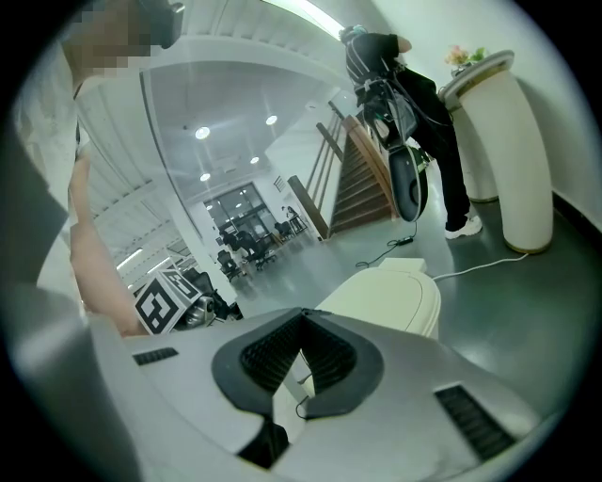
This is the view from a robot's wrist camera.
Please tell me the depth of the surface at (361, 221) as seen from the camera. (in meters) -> approx. 2.11 m
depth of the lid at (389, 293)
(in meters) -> approx. 0.22 m
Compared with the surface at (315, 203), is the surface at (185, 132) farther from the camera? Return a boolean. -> true
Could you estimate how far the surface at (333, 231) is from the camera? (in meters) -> approx. 2.63 m
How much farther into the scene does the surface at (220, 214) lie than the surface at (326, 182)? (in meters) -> approx. 3.03 m
